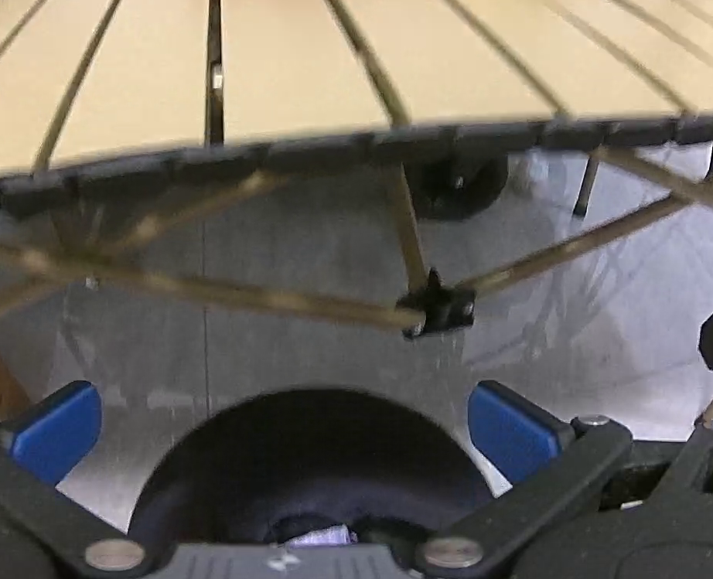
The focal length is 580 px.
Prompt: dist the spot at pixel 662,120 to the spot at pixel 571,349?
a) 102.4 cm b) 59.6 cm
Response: b

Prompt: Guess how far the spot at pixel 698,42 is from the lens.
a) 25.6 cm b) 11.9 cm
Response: a

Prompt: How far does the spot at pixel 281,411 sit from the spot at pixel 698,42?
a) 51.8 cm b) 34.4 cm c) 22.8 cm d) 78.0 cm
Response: b

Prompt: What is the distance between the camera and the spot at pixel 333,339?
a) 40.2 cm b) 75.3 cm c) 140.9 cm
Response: b

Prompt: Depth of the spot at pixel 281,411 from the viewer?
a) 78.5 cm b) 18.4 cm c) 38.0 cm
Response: c

